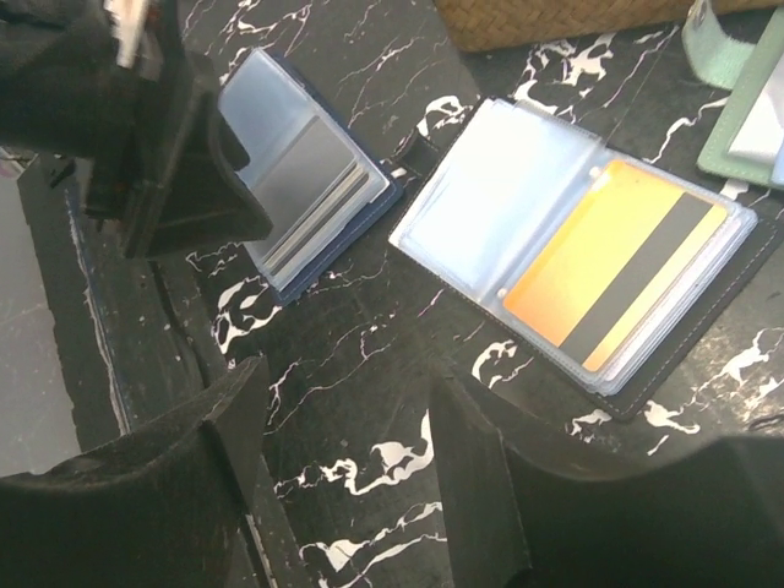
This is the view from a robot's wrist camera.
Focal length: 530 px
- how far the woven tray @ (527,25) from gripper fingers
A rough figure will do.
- Close to 22 cm.
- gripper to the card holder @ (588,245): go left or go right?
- Pretty sure it's right.
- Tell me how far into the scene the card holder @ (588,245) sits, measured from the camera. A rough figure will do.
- Estimated at 24 cm.
